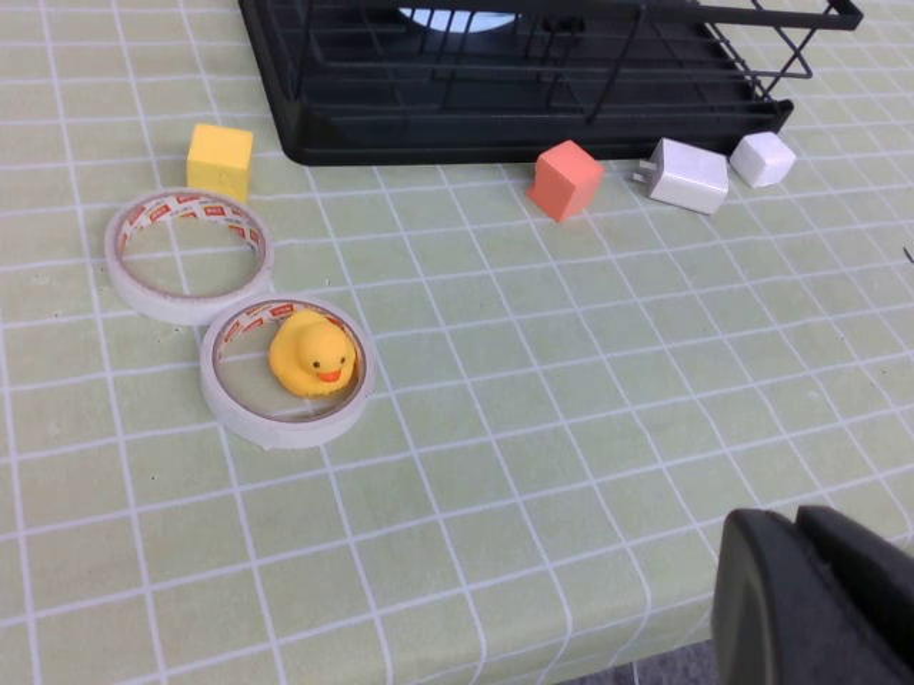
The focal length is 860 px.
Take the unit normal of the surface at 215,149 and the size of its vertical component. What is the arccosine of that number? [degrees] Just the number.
3

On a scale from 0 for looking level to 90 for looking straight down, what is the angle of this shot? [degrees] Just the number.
49

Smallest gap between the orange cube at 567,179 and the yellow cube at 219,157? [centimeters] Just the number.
19.4

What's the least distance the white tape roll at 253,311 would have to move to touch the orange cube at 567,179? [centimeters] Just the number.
19.4

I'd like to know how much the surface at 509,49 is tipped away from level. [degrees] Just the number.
2

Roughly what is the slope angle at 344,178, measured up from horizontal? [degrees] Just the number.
0

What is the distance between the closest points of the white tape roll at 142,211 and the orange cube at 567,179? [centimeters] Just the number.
19.6

